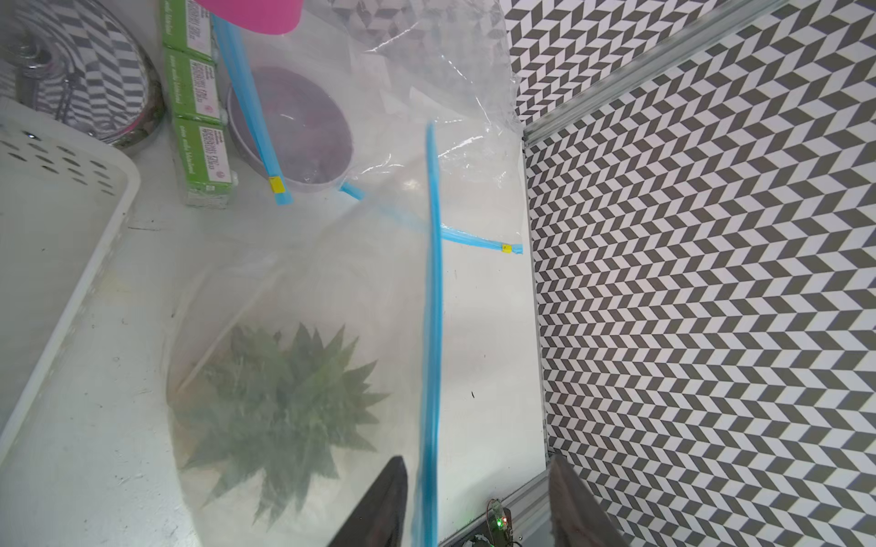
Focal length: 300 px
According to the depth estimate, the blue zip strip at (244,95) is eleven inches from the camera.
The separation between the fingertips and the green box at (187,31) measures fourteen inches.
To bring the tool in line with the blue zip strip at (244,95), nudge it left.
